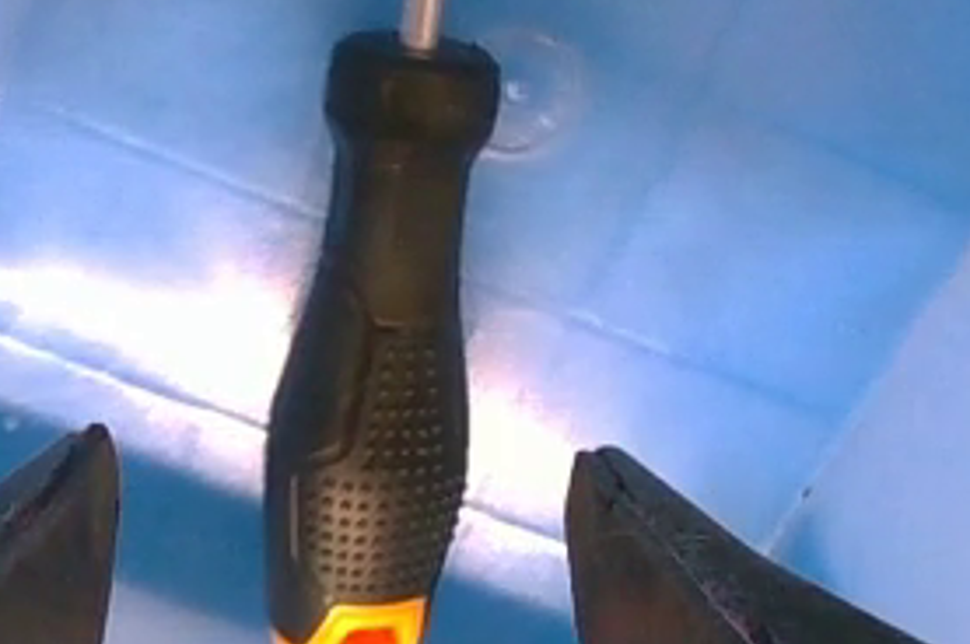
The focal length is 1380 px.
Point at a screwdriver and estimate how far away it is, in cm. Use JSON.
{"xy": [372, 397], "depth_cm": 16.9}
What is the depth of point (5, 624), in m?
0.10
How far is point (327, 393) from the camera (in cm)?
17.0
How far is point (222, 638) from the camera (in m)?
0.21
